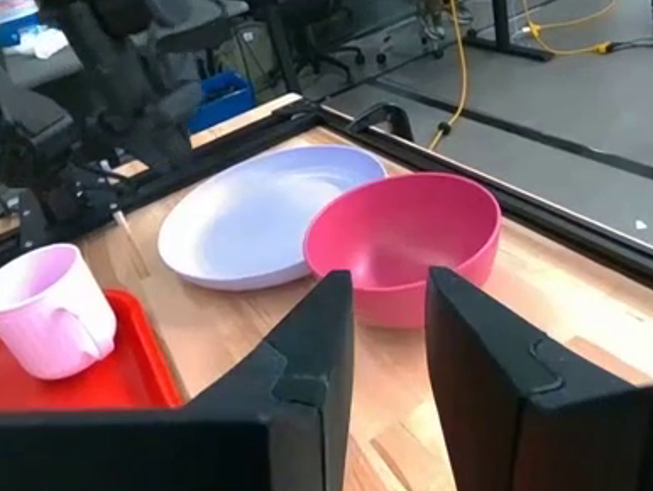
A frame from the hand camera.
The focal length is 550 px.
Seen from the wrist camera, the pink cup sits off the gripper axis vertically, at seventeen centimetres down.
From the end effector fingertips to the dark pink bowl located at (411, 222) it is thirty-seven centimetres.
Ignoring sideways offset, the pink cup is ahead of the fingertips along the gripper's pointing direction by twenty-seven centimetres.
